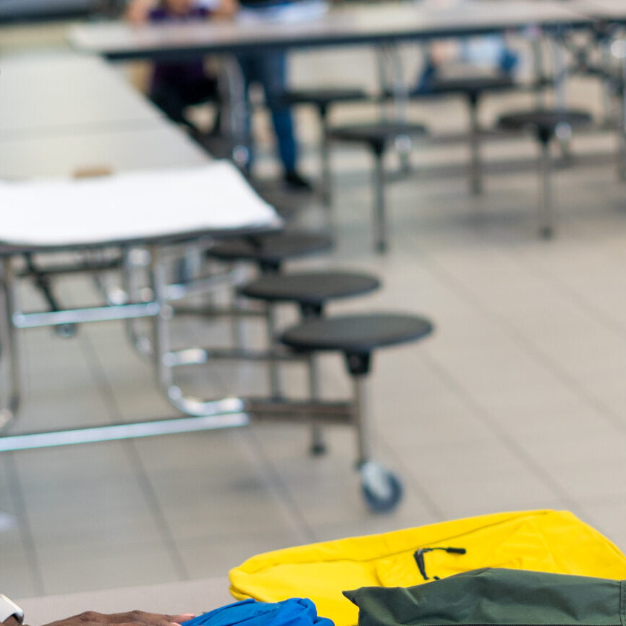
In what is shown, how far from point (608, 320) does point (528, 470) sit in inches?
51.4

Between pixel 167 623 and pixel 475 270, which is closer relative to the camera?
pixel 167 623

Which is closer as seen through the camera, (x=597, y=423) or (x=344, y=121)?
(x=597, y=423)

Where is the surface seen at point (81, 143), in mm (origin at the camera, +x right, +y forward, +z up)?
(-628, 4361, 460)

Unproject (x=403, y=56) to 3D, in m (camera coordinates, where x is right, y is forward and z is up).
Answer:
(0.63, 11.02, 1.79)

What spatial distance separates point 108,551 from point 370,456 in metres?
0.66

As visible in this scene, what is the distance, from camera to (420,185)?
7.23m

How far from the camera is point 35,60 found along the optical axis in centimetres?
622

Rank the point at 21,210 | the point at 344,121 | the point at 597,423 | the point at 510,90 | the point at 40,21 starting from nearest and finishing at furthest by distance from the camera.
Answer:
1. the point at 21,210
2. the point at 597,423
3. the point at 510,90
4. the point at 344,121
5. the point at 40,21

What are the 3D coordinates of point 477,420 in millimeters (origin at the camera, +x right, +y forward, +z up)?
(438, 4209, -288)

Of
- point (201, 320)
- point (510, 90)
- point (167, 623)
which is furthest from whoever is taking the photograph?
point (510, 90)

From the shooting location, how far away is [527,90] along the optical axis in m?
7.03

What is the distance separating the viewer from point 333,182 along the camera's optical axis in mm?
7419

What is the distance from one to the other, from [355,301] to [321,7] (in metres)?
2.00

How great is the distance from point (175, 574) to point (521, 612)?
76.5 inches

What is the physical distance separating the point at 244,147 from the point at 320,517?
2.76 m

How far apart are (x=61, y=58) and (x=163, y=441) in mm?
2419

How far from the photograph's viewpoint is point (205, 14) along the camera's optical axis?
7.01m

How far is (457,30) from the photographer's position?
20.3 feet

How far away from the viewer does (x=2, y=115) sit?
16.1ft

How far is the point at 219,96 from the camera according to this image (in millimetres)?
6960

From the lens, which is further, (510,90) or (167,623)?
(510,90)

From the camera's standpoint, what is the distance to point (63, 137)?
176 inches
